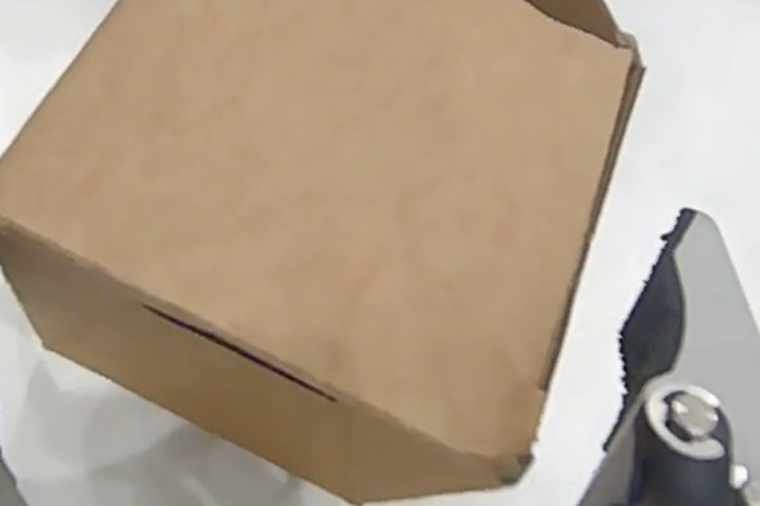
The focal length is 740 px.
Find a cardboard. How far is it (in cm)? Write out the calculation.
Pixel: (308, 194)
Edges: (99, 27), (570, 296)
Size in pixels = sqrt((570 - 99)^2 + (296 - 27)^2) = 542 px
Real size ≈ 7.9 cm
Distance = focal length * real size / size in pixels = 740 * 7.9 / 542 = 10.8 cm
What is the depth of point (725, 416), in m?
0.084
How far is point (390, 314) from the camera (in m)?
0.099
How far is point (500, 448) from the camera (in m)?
0.093
